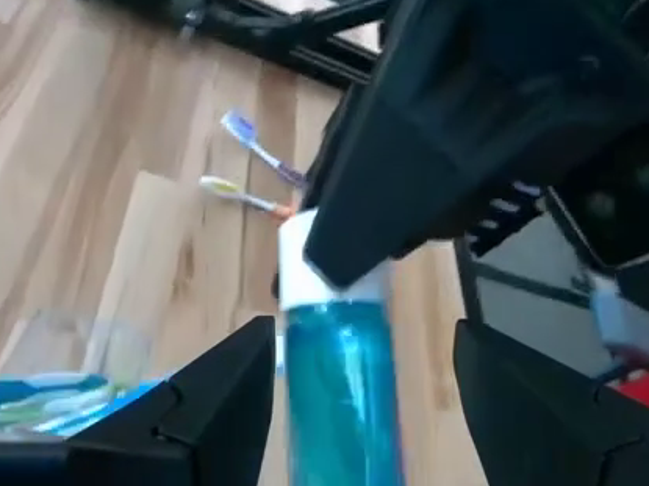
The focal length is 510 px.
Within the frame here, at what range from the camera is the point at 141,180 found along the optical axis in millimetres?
402

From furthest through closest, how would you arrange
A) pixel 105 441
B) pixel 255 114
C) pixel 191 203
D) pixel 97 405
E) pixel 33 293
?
pixel 255 114 → pixel 191 203 → pixel 33 293 → pixel 97 405 → pixel 105 441

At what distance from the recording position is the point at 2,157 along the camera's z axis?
0.359 m

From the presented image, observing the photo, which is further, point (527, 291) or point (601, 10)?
point (527, 291)

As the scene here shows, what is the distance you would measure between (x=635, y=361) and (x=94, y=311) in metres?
0.793

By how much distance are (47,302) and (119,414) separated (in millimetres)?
297

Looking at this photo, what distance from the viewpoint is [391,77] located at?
11.6 centimetres

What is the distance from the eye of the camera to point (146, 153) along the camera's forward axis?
416 mm

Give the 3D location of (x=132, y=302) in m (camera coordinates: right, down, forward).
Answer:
(-0.132, 0.041, 0.344)

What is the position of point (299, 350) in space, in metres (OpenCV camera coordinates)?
(-0.005, 0.022, 0.105)

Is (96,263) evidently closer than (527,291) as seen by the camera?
Yes

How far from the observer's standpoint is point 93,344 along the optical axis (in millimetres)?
318

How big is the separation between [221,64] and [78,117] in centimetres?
16.5

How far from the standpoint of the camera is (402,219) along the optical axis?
0.115 m

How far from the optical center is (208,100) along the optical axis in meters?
0.483

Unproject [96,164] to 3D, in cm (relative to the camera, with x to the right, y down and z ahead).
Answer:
(-17.7, -6.0, 38.9)

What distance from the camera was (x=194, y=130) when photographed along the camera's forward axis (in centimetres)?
45.4

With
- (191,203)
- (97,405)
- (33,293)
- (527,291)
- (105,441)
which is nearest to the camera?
(105,441)

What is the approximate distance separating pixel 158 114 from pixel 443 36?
0.382m

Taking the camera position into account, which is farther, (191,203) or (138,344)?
(191,203)

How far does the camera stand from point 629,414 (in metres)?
0.064

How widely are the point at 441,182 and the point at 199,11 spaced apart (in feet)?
1.557

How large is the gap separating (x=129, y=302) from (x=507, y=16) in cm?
30.6
